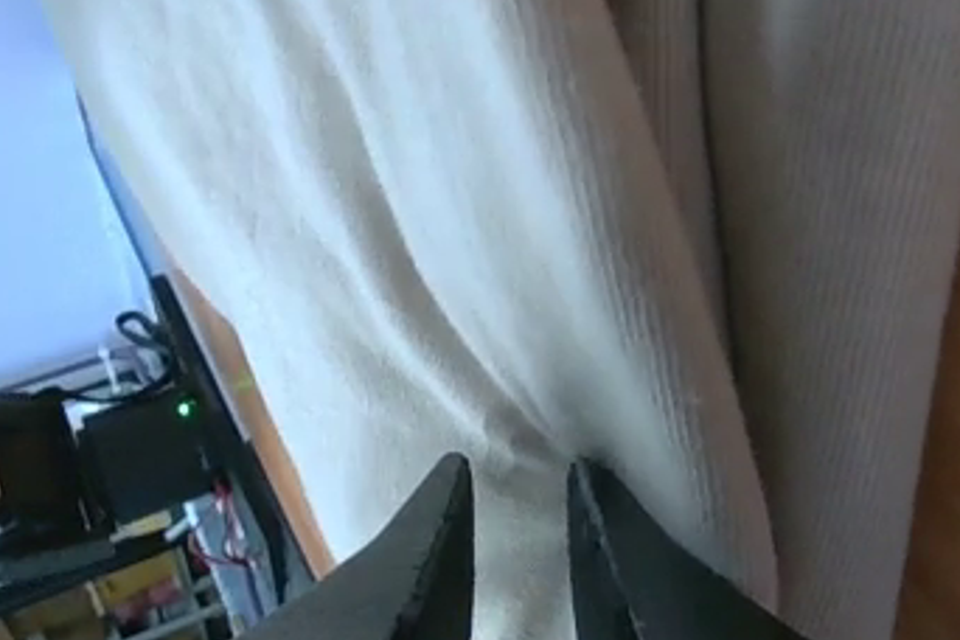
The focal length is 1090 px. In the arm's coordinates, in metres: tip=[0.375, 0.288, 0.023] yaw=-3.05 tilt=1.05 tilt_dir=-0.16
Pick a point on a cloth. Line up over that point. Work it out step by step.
Cloth: pixel (526, 18)
Where the gripper would land: (527, 477)
Gap right in the picture ≈ 0.004 m
Gap up in the picture ≈ 0.066 m
Picture right, in the arm's axes = (cos(yaw), sin(yaw)) = (cos(-3.05), sin(-3.05)) = (-0.996, -0.091)
Picture up, in the arm's axes = (-sin(yaw), cos(yaw)) = (0.091, -0.996)
Move = gap right × picture right + gap up × picture up = 0.004 × (-0.996, -0.091) + 0.066 × (0.091, -0.996) = (0.002, -0.066) m
Target = tip + move = (0.375, 0.288) + (0.002, -0.066) = (0.377, 0.222) m
Distance to move = √(0.002² + (-0.066)²) = 0.066 m
Lined up already (within 0.02 m)? 0.066 ≥ 0.02, so no
